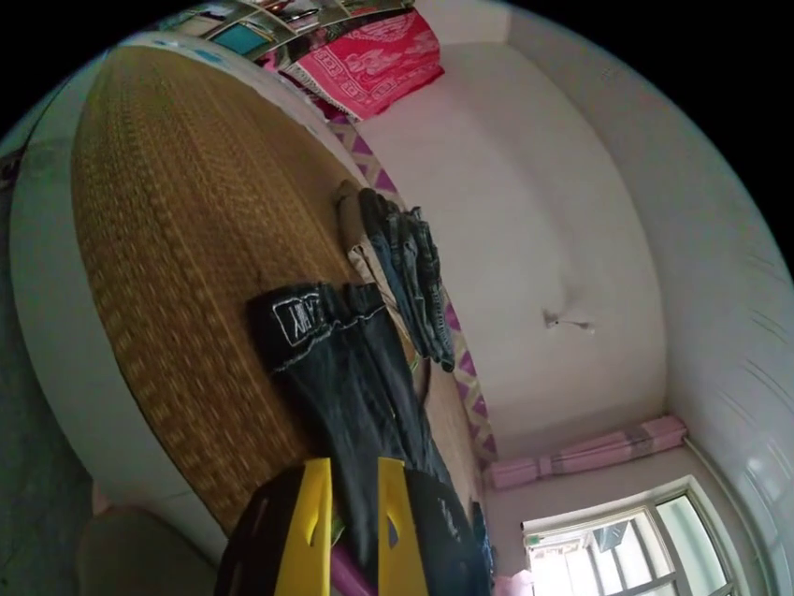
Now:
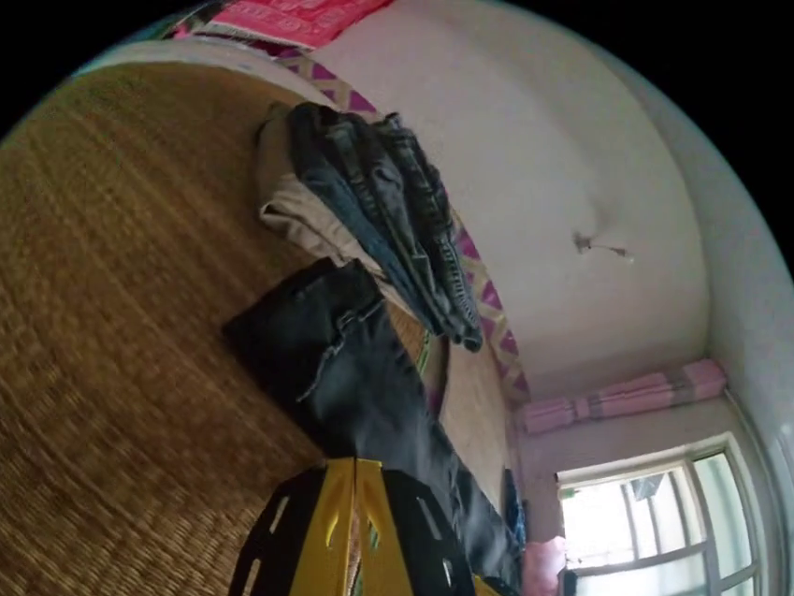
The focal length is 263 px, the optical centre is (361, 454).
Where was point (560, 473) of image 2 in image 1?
[526, 523]
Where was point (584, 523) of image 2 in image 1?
[550, 570]
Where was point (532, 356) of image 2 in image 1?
[501, 420]
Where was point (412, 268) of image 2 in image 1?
[414, 305]
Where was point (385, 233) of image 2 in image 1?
[402, 280]
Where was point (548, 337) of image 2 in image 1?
[515, 402]
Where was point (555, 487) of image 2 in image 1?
[521, 535]
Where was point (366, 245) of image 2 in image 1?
[390, 285]
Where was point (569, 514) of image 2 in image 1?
[534, 560]
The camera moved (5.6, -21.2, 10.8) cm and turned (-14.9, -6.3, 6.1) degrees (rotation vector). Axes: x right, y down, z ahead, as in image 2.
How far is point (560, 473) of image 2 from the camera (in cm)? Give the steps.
Match in image 1: (526, 523)
Lens distortion: too large to triangulate
Estimated depth ≈ 162.5 cm
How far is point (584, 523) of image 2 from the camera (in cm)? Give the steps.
Match in image 1: (550, 570)
Lens distortion: too large to triangulate
Estimated depth ≈ 145.2 cm
